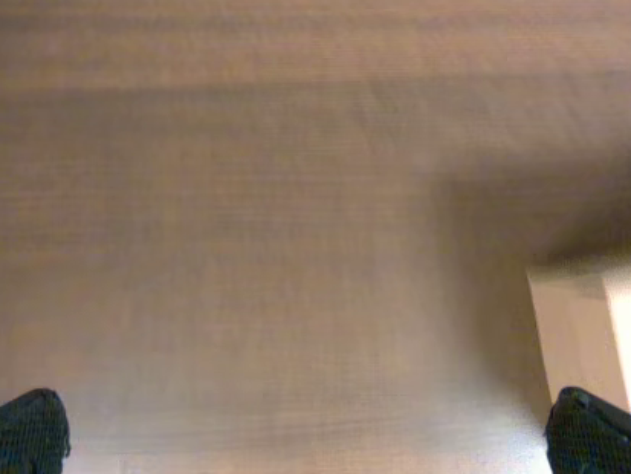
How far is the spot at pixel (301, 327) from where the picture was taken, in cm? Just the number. 36.3
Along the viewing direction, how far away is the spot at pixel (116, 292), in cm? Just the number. 36.5
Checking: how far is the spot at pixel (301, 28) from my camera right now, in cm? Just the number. 37.3
